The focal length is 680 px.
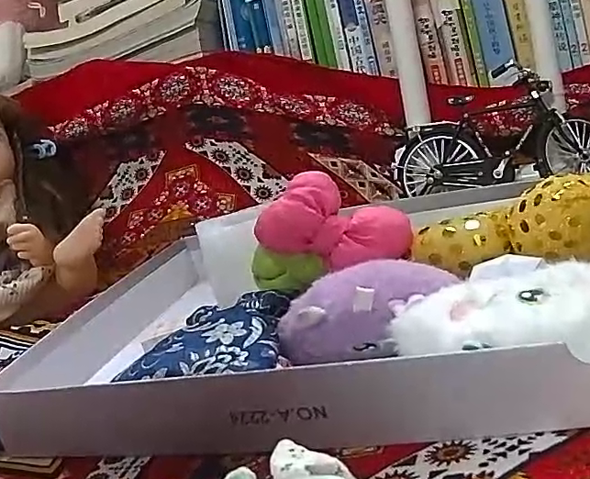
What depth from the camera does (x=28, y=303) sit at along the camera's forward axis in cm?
47.3

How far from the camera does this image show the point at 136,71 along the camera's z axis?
1.889 ft

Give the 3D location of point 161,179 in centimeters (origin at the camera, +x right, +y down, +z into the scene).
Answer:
(-12.0, -5.5, 60.8)

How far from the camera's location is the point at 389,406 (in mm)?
219

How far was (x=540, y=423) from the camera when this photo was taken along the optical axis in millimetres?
204

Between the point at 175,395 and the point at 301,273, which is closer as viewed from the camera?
the point at 175,395

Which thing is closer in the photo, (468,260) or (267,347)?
(267,347)

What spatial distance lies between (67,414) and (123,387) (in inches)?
1.42

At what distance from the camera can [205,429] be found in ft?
0.81

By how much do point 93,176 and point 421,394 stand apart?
1.605 ft

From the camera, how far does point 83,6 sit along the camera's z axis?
64.2 cm

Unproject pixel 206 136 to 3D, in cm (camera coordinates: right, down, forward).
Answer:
(-7.7, -9.0, 58.8)

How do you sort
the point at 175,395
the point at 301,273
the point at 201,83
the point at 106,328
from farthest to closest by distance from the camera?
the point at 201,83
the point at 106,328
the point at 301,273
the point at 175,395

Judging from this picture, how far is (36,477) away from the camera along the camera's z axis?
269mm

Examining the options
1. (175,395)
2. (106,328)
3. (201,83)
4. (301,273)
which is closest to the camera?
(175,395)

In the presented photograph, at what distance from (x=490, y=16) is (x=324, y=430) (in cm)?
44.7

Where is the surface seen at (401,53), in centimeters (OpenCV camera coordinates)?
(8.2, -15.1, 53.4)

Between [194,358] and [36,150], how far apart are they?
0.38 meters

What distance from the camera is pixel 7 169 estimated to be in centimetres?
52.9

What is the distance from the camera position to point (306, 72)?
1.883 feet

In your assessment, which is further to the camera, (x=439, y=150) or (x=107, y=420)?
(x=439, y=150)

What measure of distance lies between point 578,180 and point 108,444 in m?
0.23

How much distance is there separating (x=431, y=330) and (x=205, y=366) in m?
0.09
